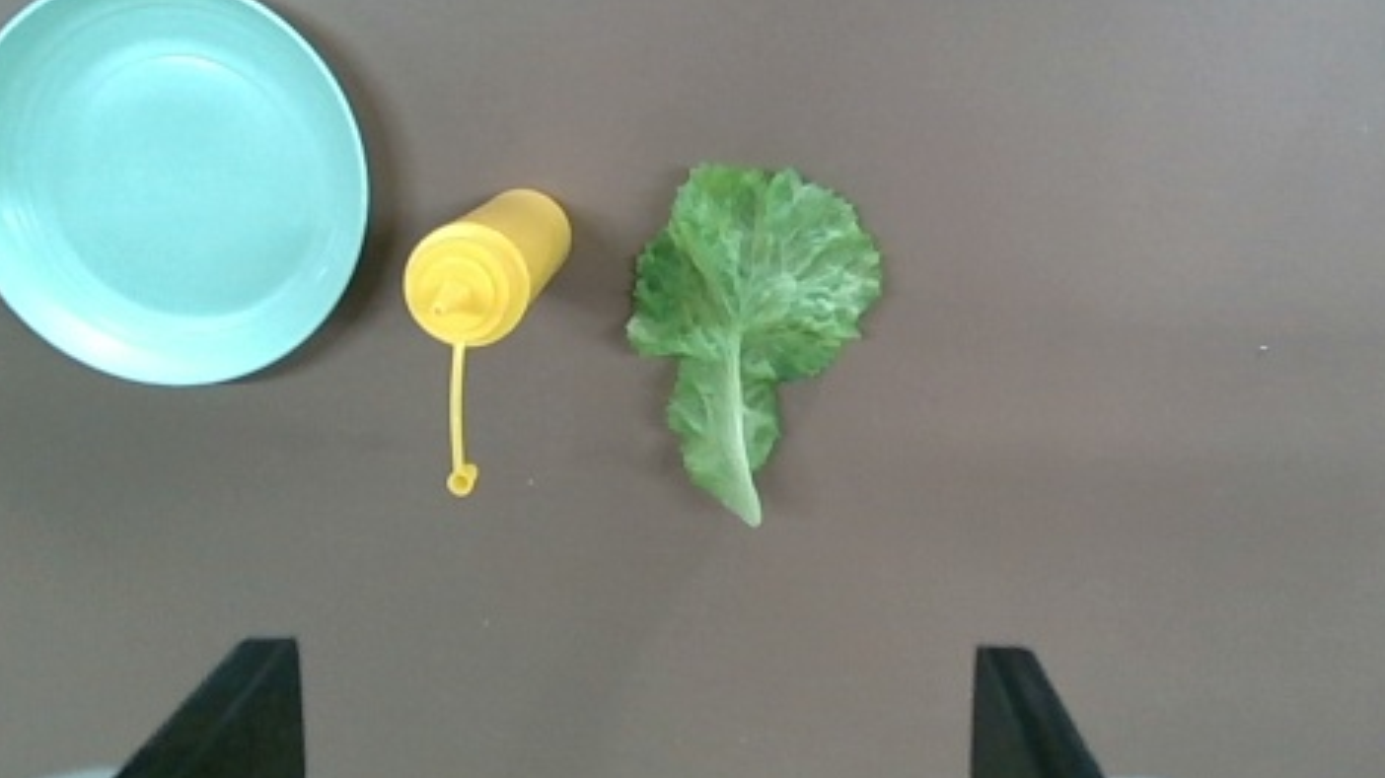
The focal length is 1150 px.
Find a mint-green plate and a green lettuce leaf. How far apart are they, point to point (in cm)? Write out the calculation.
Mint-green plate: at (161, 164), depth ≈ 56.4 cm
Green lettuce leaf: at (759, 279), depth ≈ 55.5 cm
Gap in the image plane ≈ 30.1 cm
Depth gap = 56.4 - 55.5 = 0.9 cm
Total distance = √(gap in the image plane² + depth gap²) = √(30.1² + 0.9²) = 30.1 cm
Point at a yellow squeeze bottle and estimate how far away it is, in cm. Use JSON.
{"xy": [483, 267], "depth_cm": 42.5}
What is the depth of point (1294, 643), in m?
0.61
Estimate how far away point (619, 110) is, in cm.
56.0
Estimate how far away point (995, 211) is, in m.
0.57
